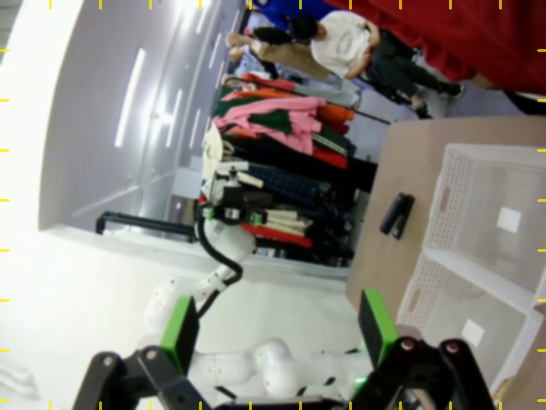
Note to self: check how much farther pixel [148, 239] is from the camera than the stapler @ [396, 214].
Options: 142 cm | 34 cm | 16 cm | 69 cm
142 cm
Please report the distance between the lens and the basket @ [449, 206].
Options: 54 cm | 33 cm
54 cm
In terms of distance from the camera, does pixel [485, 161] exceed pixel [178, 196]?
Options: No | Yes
No
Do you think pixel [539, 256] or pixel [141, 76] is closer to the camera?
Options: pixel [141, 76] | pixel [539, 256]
pixel [539, 256]
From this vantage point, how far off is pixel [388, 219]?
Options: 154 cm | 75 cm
75 cm
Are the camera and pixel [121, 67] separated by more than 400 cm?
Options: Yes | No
No
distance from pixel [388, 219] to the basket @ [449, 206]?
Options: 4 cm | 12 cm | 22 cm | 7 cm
22 cm
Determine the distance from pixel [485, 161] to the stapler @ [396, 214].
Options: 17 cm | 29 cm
29 cm
